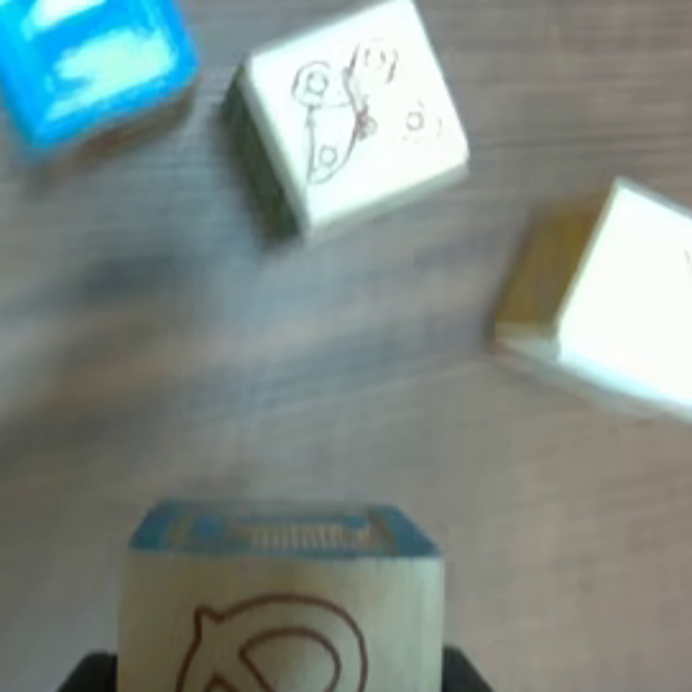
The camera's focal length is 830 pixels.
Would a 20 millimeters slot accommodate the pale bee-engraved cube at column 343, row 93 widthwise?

nope

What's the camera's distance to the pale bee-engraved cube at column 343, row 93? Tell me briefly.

Around 134 millimeters.

